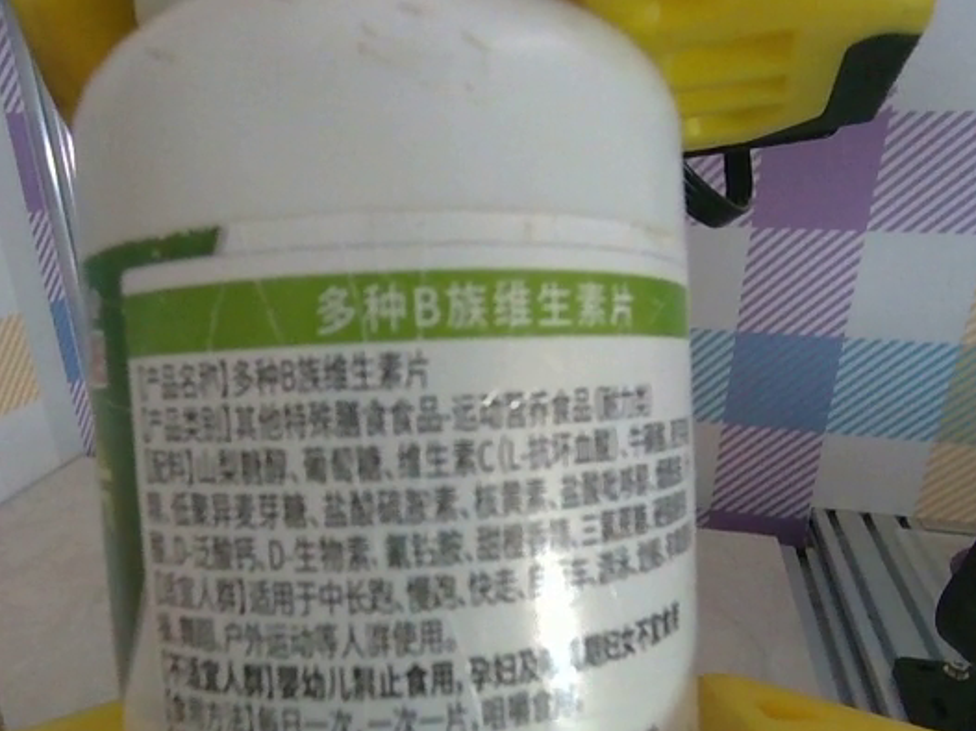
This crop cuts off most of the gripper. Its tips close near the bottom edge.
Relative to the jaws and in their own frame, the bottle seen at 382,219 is 0.2 in to the left, 2.5 in up and 0.6 in back.
